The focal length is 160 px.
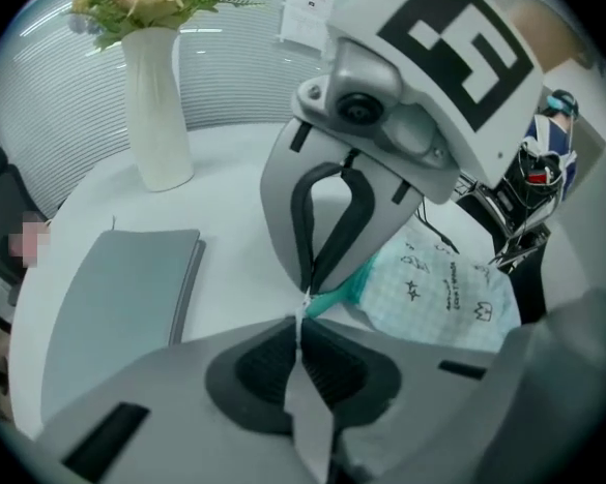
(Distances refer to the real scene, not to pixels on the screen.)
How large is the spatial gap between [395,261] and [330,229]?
0.081 meters

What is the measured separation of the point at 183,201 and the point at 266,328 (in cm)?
21.1

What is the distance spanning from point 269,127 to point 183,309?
2.447 feet

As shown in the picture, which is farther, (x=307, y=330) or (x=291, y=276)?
(x=291, y=276)

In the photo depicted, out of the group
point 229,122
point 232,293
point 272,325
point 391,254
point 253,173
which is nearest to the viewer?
point 272,325

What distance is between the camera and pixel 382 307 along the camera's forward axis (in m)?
0.109

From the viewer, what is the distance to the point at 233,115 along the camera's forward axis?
0.716 metres

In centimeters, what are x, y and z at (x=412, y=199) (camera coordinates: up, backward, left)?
(3.1, -9.7, -7.8)

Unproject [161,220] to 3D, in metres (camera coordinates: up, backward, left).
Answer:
(0.026, -0.153, 0.176)

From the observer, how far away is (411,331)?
9.7 cm

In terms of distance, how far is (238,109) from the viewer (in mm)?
705

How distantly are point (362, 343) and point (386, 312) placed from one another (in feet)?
0.238

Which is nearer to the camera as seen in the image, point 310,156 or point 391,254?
point 310,156

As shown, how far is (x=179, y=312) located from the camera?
0.089 metres

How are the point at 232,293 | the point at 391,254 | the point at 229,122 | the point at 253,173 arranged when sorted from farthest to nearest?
the point at 229,122 → the point at 253,173 → the point at 391,254 → the point at 232,293

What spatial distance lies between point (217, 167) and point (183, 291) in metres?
0.257

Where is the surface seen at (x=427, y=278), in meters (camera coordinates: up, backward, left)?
(-0.032, -0.115, -0.109)

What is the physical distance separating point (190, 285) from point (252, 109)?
1074 millimetres

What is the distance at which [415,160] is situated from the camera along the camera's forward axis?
0.079 metres

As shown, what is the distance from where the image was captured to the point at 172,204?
0.175 metres

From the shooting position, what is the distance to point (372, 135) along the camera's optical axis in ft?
0.257

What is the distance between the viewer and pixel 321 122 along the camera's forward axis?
0.082 meters

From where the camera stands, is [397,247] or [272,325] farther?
[397,247]
